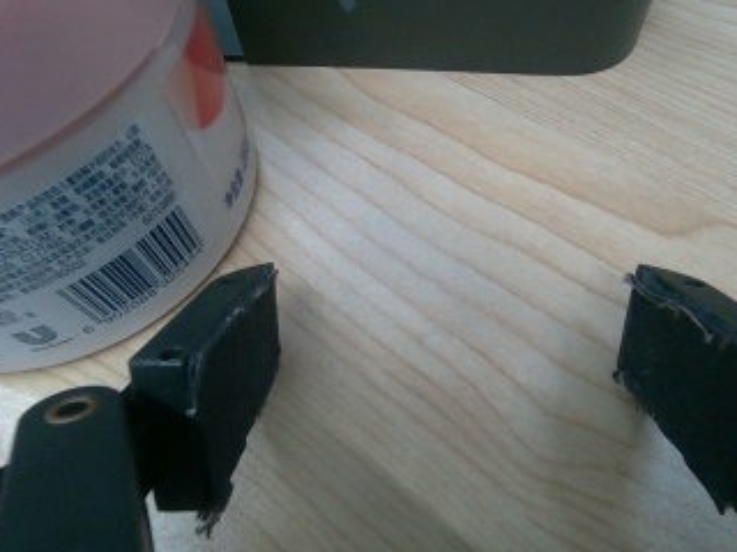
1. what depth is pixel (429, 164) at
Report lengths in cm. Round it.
13 centimeters
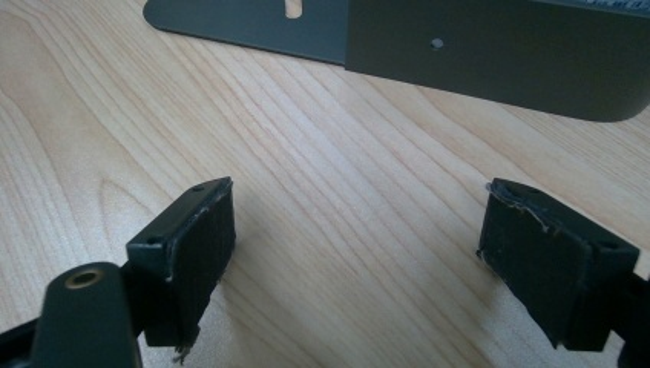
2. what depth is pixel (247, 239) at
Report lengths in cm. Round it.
10 centimeters
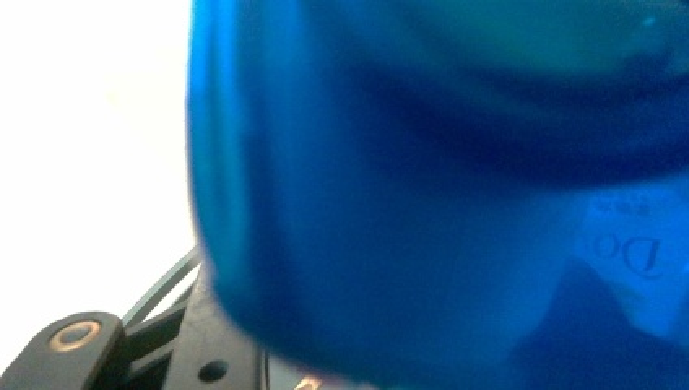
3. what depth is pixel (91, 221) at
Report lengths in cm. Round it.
19 centimeters
